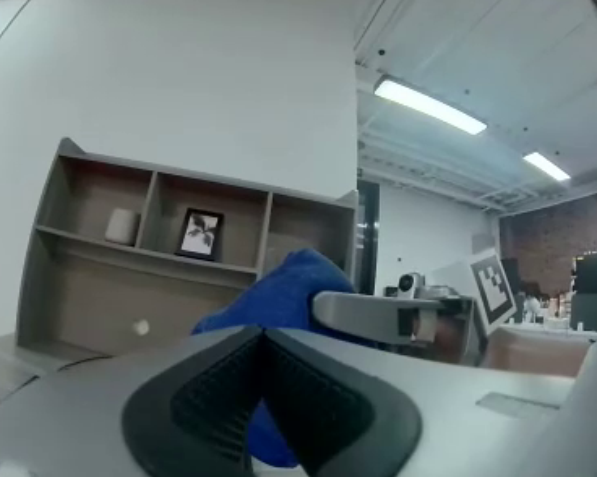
depth from camera for the point at column 163, row 20
(Unit: meters) Just the number.
Answer: 0.74
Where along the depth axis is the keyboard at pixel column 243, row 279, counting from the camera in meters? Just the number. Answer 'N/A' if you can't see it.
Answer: N/A
The point at column 375, row 133 and the point at column 474, row 187: distance in meters? Just the number.
Answer: 2.65
